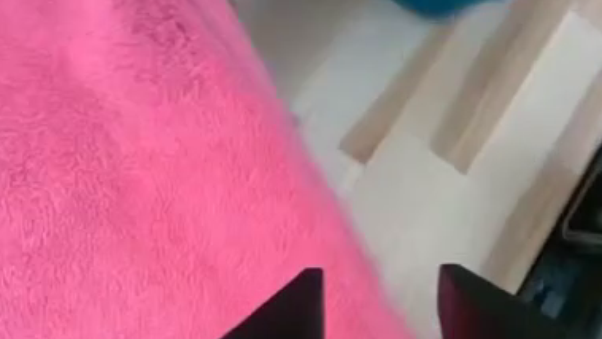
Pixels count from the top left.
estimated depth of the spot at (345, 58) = 23.8 centimeters.
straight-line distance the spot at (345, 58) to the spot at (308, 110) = 3.0 centimeters.
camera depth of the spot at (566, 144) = 25.5 centimeters.
